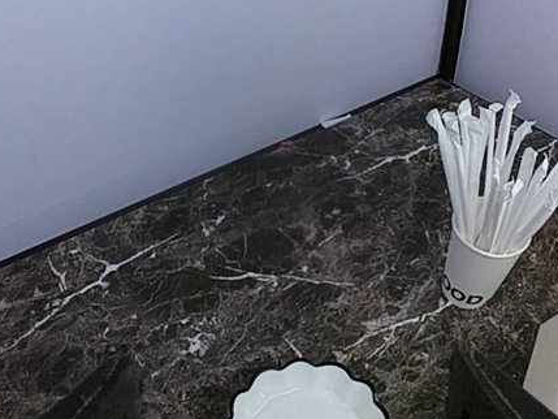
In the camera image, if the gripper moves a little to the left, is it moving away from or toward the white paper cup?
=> away from
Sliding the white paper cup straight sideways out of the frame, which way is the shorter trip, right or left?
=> right
